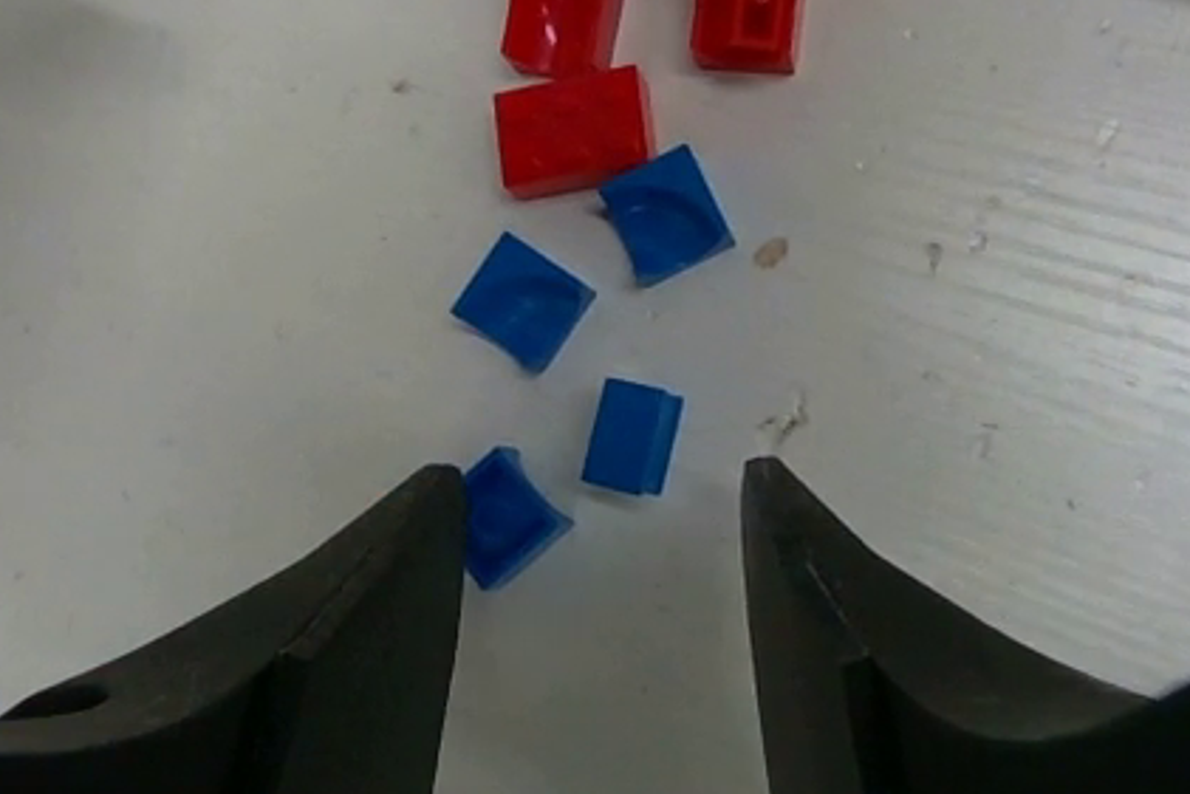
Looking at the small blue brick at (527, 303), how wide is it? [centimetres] 1.7 centimetres
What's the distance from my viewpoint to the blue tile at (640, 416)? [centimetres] 16.2 centimetres
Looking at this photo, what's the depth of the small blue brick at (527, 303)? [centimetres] 17.4 centimetres
